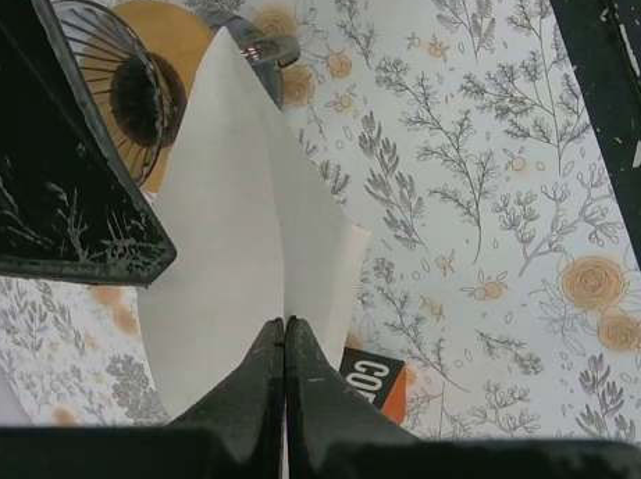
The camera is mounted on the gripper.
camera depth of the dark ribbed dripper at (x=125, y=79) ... 34.8 cm
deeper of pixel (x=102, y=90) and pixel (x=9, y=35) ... pixel (x=102, y=90)
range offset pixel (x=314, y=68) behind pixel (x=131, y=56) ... 7.5 cm
